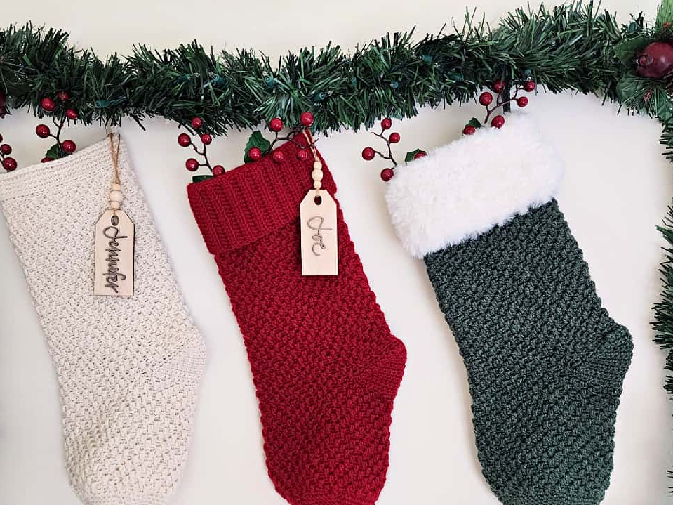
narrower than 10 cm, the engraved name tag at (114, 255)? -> Yes
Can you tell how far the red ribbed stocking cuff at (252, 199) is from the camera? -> 81.5 cm, roughly.
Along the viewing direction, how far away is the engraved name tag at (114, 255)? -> Estimated at 84.5 cm.
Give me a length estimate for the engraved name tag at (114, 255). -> I'd guess 10.0 cm.
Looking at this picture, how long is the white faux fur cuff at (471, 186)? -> That's around 19.9 cm.
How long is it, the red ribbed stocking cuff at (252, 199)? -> close to 16.1 cm
